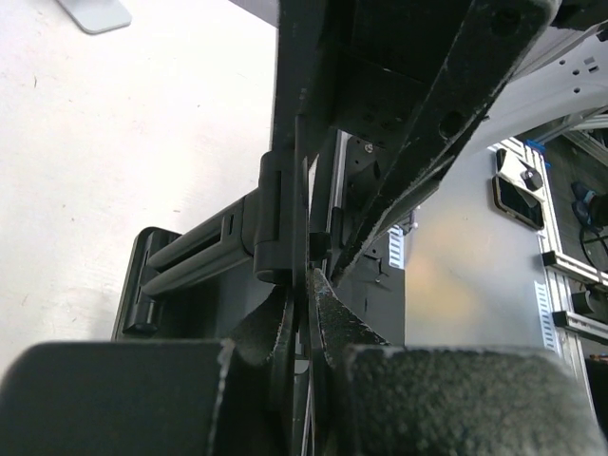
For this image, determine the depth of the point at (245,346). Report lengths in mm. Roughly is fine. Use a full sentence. The estimated depth of the point at (245,346) from the camera is 75 mm.
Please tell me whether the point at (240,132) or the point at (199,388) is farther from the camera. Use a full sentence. In terms of distance to the camera, between the point at (240,132) and the point at (199,388) the larger belongs to the point at (240,132).
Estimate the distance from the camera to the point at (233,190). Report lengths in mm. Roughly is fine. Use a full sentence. Along the camera's viewing axis, the point at (233,190) is 470 mm out.
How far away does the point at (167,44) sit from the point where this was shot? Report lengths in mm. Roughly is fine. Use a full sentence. The distance between the camera and the point at (167,44) comes out to 495 mm.
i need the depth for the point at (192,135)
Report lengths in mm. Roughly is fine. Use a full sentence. From the lens, the point at (192,135) is about 467 mm away.
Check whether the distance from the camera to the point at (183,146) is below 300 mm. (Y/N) N.
